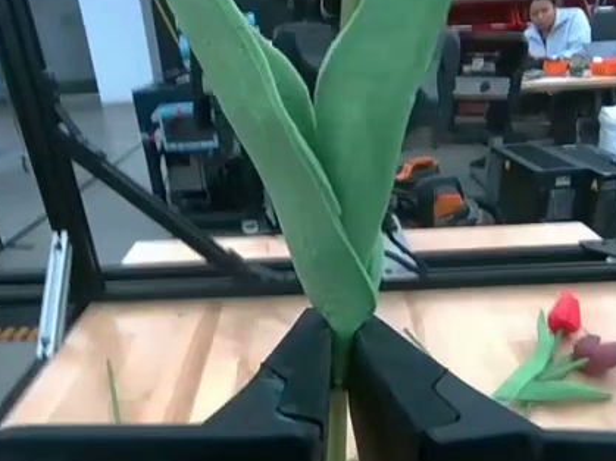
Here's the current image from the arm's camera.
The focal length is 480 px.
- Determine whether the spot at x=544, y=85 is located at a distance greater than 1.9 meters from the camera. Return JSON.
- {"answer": true}
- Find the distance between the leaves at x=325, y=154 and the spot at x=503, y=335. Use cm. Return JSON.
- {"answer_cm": 50.3}
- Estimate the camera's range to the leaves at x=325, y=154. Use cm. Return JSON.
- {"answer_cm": 9.3}
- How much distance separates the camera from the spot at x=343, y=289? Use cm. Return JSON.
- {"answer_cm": 9.3}
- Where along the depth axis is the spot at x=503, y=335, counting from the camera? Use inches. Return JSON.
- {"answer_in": 20.8}
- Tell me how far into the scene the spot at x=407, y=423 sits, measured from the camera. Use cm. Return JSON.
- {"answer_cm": 6.4}
